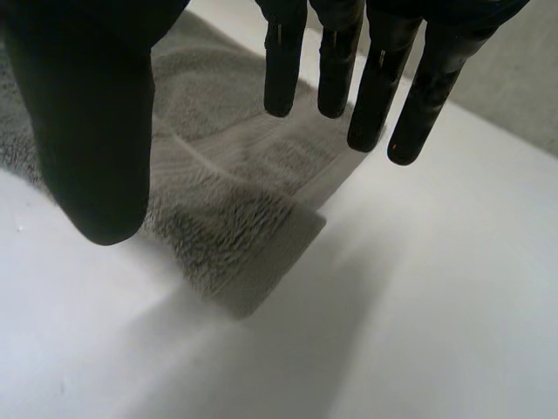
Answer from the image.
sensor-to-point (213,138) distance (mm)	291
farther target (the desk at (436,288), point (86,371))	desk at (436,288)
point (475,332) depth (from camera) (mm)	219
distance from camera to point (294,181) (mm)	283
point (347,383) compared to point (384,182), nearer	point (347,383)
